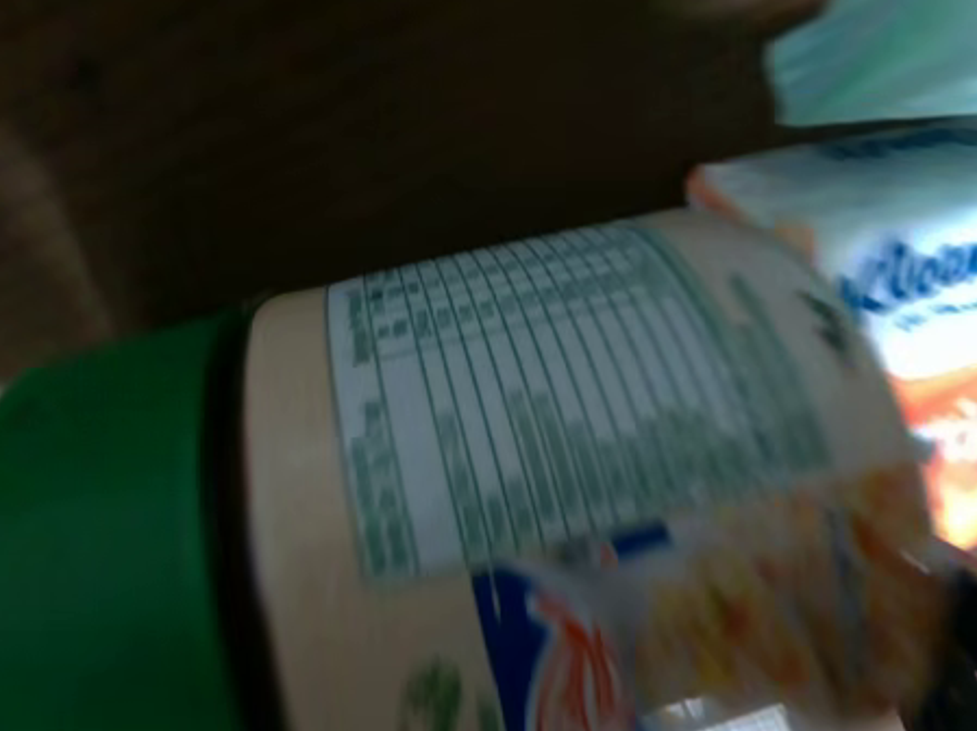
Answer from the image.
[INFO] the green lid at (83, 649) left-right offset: 3 centimetres left
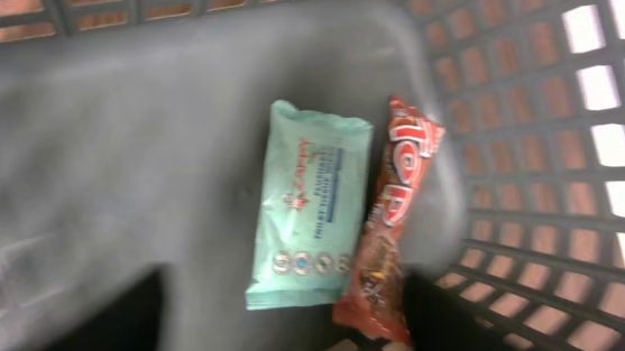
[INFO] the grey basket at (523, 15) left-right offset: 16 centimetres right
